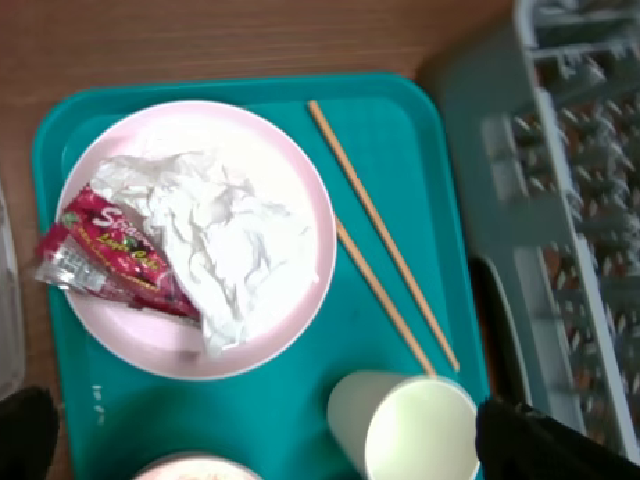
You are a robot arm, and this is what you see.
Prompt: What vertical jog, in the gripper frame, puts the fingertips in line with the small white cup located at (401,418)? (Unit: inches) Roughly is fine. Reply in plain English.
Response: For the arm to point straight at the small white cup located at (401,418), its up/down shift in the gripper's own frame is 5 in down.

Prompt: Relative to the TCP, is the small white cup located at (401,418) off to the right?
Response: yep

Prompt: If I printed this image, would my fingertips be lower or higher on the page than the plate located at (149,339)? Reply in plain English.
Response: In the image, the fingertips appear lower than the plate located at (149,339).

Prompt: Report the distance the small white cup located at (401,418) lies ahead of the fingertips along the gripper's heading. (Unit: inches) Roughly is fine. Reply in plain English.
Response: In the pointing direction, the distance still to close between the jaws and the small white cup located at (401,418) is 5 in.

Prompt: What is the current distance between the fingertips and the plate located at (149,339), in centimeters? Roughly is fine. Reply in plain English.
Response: Measured from the fingertips, the plate located at (149,339) is 22 cm away.

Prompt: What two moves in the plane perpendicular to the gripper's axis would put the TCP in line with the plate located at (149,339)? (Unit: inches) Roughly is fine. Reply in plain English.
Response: The in-plane displacement from the gripper axis to the plate located at (149,339) amounts to 3 in left and 4 in down.

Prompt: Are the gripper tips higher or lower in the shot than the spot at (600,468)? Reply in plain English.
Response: The gripper tips are higher in the shot.

